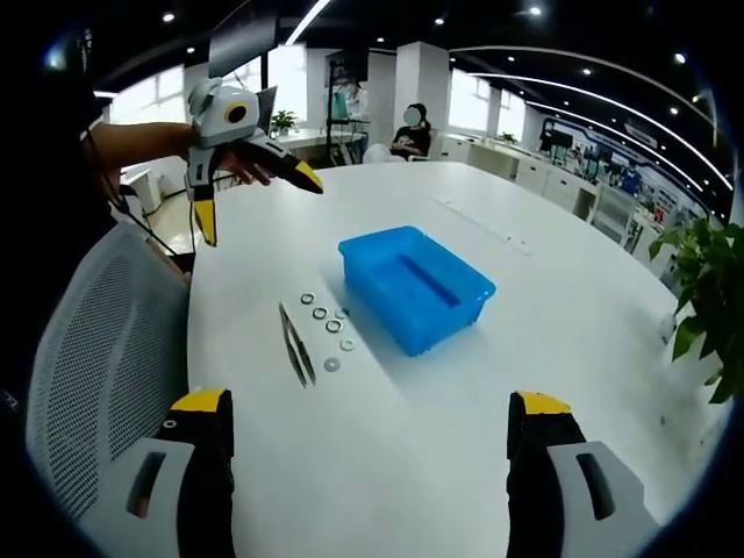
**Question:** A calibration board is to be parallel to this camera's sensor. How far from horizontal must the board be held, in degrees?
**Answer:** 52

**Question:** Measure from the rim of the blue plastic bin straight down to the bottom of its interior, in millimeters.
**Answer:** 51

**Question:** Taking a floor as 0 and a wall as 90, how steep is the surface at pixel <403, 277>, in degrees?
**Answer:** 1

